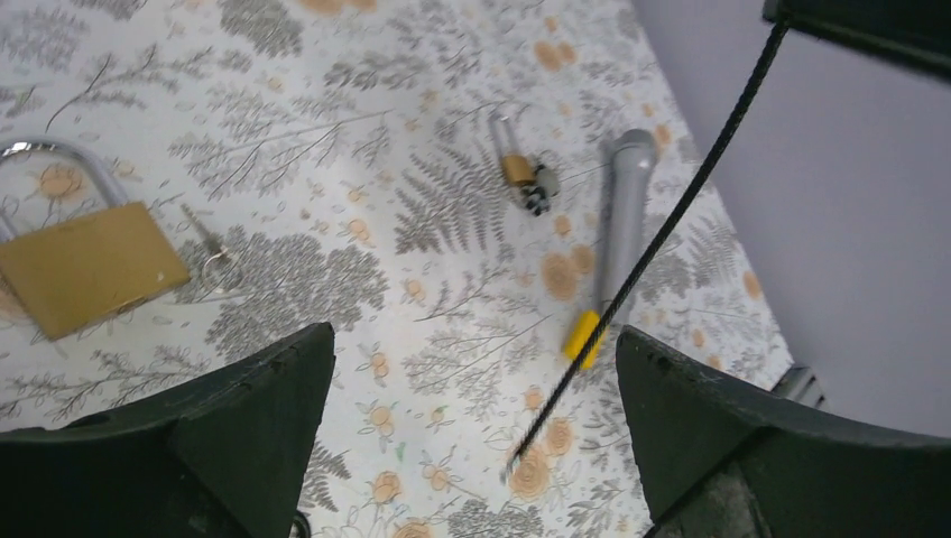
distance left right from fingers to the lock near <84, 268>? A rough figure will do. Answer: 8in to the left
